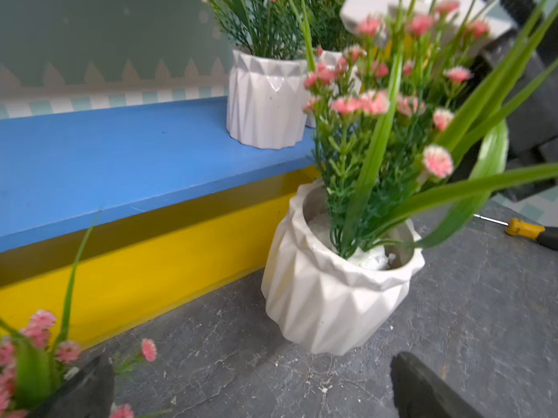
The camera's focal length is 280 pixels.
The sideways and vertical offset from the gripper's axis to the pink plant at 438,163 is 6.5cm to the right and 6.0cm up.
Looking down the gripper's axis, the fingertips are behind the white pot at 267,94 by 22.1cm.
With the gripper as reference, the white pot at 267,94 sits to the right.
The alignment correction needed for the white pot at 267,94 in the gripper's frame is 1.6cm to the right and 6.6cm up.
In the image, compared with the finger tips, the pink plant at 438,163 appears higher.
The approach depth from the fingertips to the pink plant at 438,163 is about 3.2cm.
